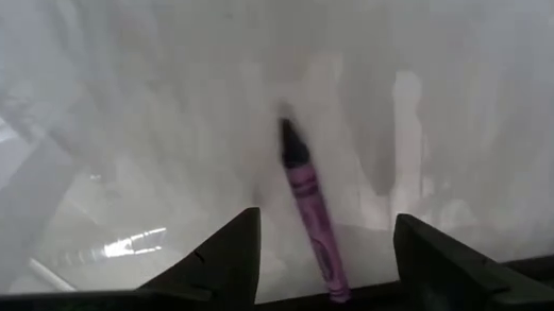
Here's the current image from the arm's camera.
<question>I want to know how far the spot at (424, 258) is from the camera. (in inches)</question>
<answer>3.2</answer>
<question>Guess how far the spot at (229, 245) is from the lens. (in inches)</question>
<answer>3.2</answer>
<question>What is the depth value of the spot at (412, 288)? (in inches)</question>
<answer>3.5</answer>
<question>Along the viewing direction, how far away is the spot at (382, 296)? (in inches)</question>
<answer>5.7</answer>
<question>Tell me if the spot at (452, 272) is beyond 1.5 inches from the camera. (yes/no)</question>
<answer>yes</answer>
